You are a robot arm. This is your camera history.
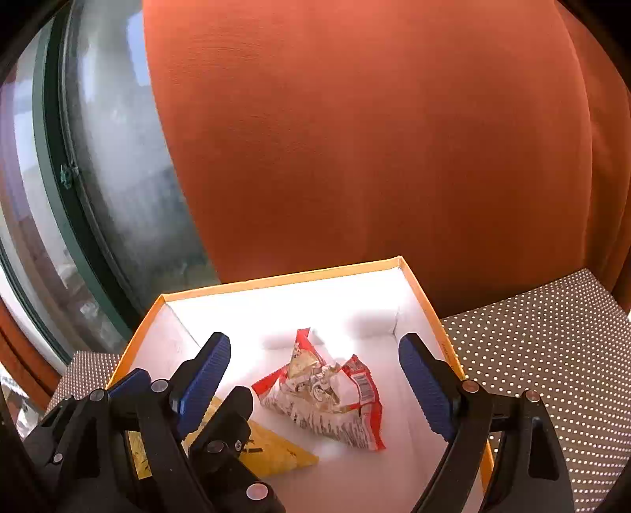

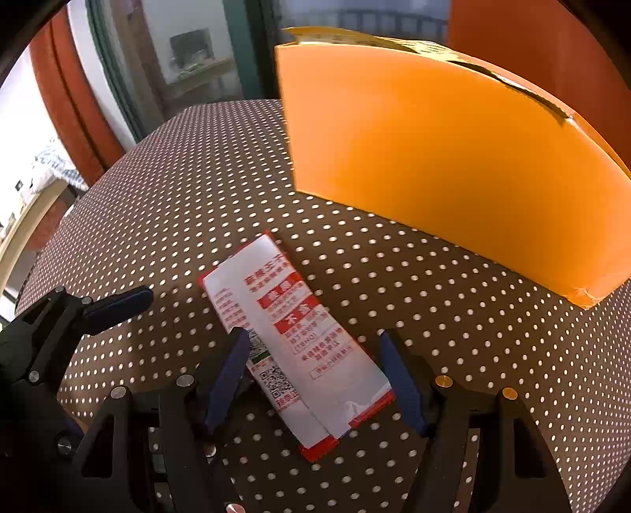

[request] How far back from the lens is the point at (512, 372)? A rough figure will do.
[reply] 10 cm
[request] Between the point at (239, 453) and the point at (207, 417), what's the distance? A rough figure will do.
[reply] 6 cm
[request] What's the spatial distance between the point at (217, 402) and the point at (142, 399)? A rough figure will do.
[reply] 3 cm
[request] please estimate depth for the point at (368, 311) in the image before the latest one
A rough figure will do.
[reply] 28 cm
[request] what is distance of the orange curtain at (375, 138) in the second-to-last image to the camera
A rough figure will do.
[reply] 22 cm
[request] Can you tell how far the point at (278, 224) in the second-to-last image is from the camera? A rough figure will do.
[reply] 27 cm
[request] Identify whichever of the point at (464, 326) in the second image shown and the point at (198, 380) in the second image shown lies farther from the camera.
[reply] The point at (464, 326) in the second image shown
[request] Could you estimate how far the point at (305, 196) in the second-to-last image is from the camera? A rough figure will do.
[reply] 25 cm
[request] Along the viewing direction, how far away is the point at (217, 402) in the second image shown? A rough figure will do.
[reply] 7 cm
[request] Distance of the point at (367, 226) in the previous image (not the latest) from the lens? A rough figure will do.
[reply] 28 cm
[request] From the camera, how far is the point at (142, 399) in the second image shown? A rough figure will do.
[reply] 6 cm
